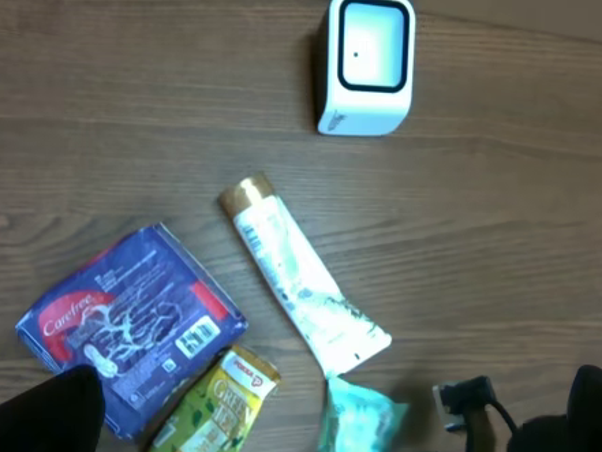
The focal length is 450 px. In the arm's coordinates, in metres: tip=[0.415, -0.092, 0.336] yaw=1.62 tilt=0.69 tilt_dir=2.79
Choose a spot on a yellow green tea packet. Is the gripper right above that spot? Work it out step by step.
Yellow green tea packet: pixel (204, 434)
Going straight down, the gripper lands at: (217, 329)
Offset right in the image ≈ -0.006 m
Offset up in the image ≈ -0.086 m
Image right, in the arm's axes = (cos(yaw), sin(yaw)) = (cos(1.62), sin(1.62)) = (-0.049, 0.999)
Image up, in the arm's axes = (-sin(yaw), cos(yaw)) = (-0.999, -0.049)
Move = offset right * image right + offset up * image up = -0.006 * (-0.049, 0.999) + (-0.086) * (-0.999, -0.049) = (0.086, -0.002) m
Goal = tip + move = (0.415, -0.092) + (0.086, -0.002) = (0.501, -0.094) m
Length of the move = sqrt(0.086^2 + (-0.002)^2) = 0.086 m
Lined up (within 0.02 m)? 0.086 >= 0.02, so no
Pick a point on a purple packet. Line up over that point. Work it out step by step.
Purple packet: pixel (139, 318)
Going straight down, the gripper lands at: (217, 329)
Offset right in the image ≈ -0.061 m
Offset up in the image ≈ 0.008 m
Image right, in the arm's axes = (cos(yaw), sin(yaw)) = (cos(1.62), sin(1.62)) = (-0.049, 0.999)
Image up, in the arm's axes = (-sin(yaw), cos(yaw)) = (-0.999, -0.049)
Move = offset right * image right + offset up * image up = -0.061 * (-0.049, 0.999) + 0.008 * (-0.999, -0.049) = (-0.005, -0.061) m
Goal = tip + move = (0.415, -0.092) + (-0.005, -0.061) = (0.410, -0.153) m
Length of the move = sqrt((-0.005)^2 + (-0.061)^2) = 0.061 m
Already lined up (within 0.02 m)? 0.061 >= 0.02, so no
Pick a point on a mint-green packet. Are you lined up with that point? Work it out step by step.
Mint-green packet: pixel (363, 415)
Going straight down, the gripper lands at: (217, 329)
Offset right in the image ≈ 0.146 m
Offset up in the image ≈ -0.085 m
Image right, in the arm's axes = (cos(yaw), sin(yaw)) = (cos(1.62), sin(1.62)) = (-0.049, 0.999)
Image up, in the arm's axes = (-sin(yaw), cos(yaw)) = (-0.999, -0.049)
Move = offset right * image right + offset up * image up = 0.146 * (-0.049, 0.999) + (-0.085) * (-0.999, -0.049) = (0.078, 0.150) m
Goal = tip + move = (0.415, -0.092) + (0.078, 0.150) = (0.493, 0.058) m
Length of the move = sqrt(0.078^2 + 0.150^2) = 0.169 m
Lined up (within 0.02 m)? 0.169 >= 0.02, so no
